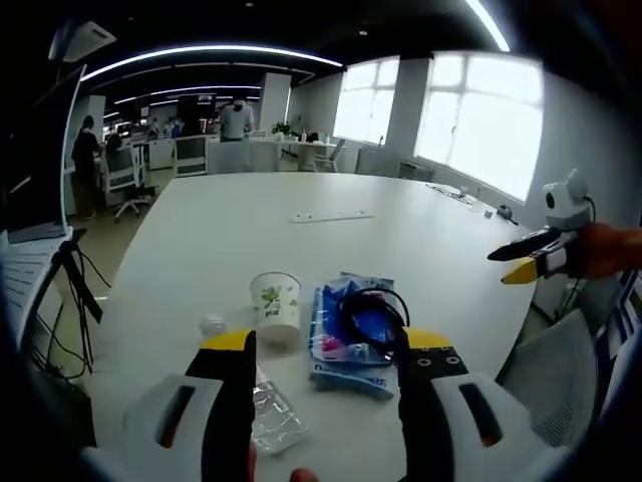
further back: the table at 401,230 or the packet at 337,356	table
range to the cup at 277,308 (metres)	0.24
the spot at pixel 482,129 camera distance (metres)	1.87
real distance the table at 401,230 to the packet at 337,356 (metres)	0.51
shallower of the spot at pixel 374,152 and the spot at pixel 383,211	spot at pixel 383,211
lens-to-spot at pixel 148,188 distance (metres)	2.28
